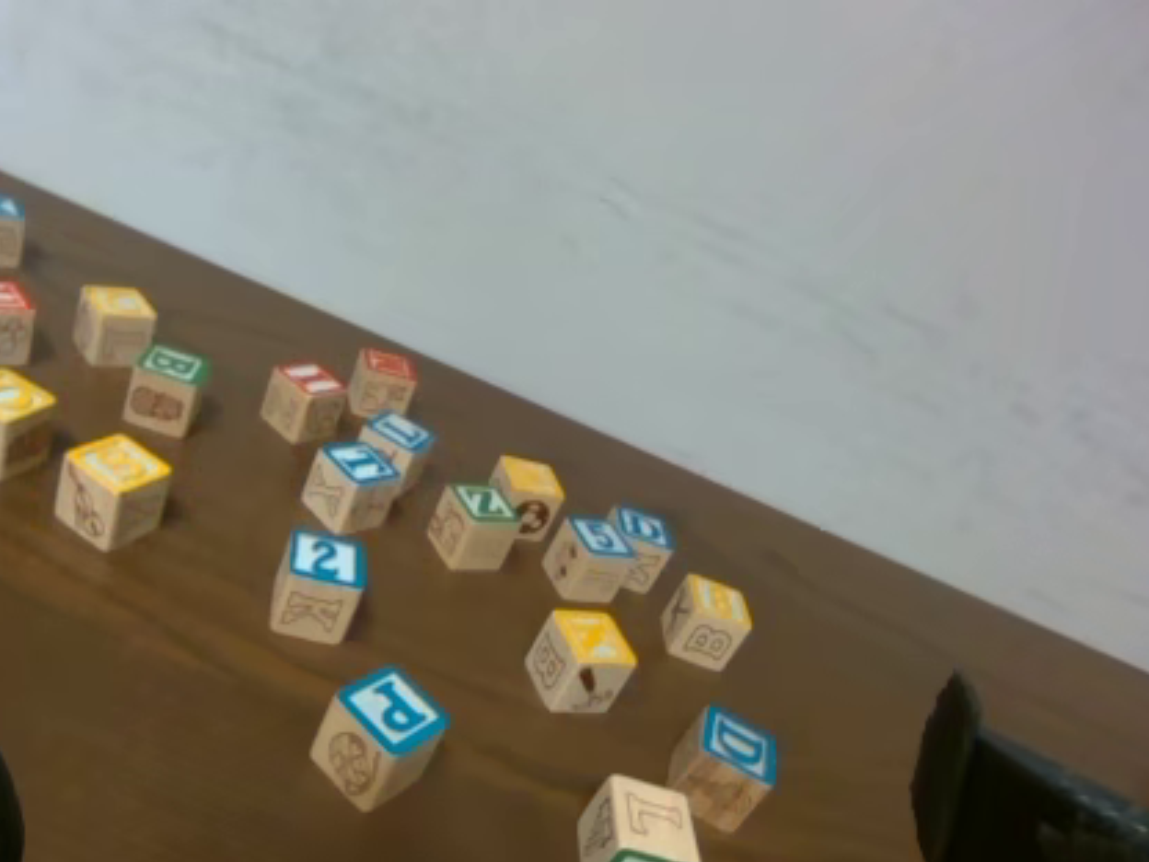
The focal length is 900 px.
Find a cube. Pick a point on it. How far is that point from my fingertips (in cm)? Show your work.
Where the fingertips would meet: pixel (456, 822), depth ≈ 9.5 cm
Cube: pixel (385, 722), depth ≈ 29.1 cm
Forward = object depth − fingertip depth = 29.1 − 9.5 = 19.6 cm
Right of the fingertips ≈ -2.3 cm
Down from the fingertips ≈ 4.0 cm
Total distance = √(forward² + right² + down²) = √(19.6² + (-2.3)² + 4.0²) = 20.1 cm
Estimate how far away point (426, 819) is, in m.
0.305
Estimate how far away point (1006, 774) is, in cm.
8.2
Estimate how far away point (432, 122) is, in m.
0.557
